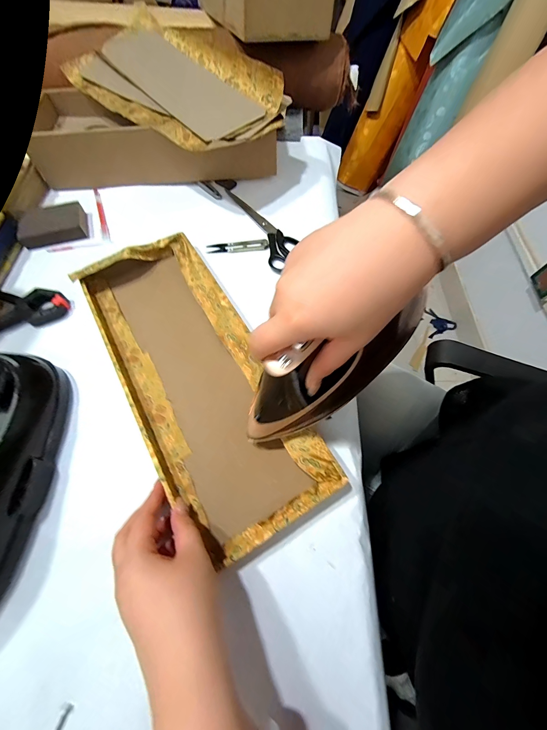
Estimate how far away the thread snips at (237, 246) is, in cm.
49.3
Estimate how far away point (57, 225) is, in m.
0.48
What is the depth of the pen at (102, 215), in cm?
53.7
